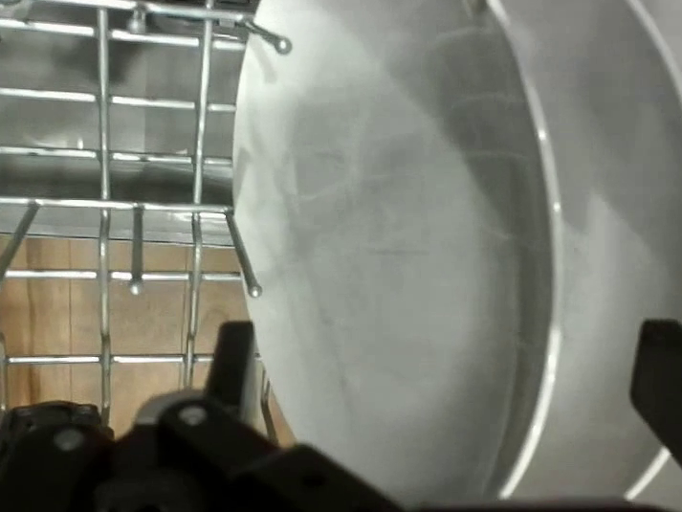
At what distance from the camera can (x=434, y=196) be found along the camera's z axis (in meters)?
0.20

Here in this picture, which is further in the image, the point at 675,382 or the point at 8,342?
the point at 8,342

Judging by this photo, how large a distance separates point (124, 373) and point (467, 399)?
925mm

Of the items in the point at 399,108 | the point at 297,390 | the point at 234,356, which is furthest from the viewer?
the point at 297,390

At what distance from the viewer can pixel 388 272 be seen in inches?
8.78

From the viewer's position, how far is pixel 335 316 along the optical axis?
25.5 centimetres

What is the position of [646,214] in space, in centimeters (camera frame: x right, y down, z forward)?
(7.4, -1.0, 17.4)

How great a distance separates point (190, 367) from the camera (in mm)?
354

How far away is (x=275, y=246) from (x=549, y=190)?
0.516 ft

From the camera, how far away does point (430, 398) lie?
208 millimetres

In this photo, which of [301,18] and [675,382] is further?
[301,18]

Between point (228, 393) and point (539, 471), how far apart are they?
0.12m

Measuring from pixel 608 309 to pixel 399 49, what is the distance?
0.09 m

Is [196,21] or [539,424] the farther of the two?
[196,21]

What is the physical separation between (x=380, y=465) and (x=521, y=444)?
0.259 feet

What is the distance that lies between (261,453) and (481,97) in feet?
0.35

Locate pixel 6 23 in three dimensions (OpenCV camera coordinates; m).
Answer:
(-0.133, -0.092, 0.278)

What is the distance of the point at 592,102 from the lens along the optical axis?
182 mm

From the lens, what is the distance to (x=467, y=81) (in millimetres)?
176

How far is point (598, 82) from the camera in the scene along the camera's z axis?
0.18 meters

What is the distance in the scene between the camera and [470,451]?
188 mm

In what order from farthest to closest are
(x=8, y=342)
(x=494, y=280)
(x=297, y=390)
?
1. (x=8, y=342)
2. (x=297, y=390)
3. (x=494, y=280)

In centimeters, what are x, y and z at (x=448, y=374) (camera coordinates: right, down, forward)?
(3.0, 3.4, 20.0)
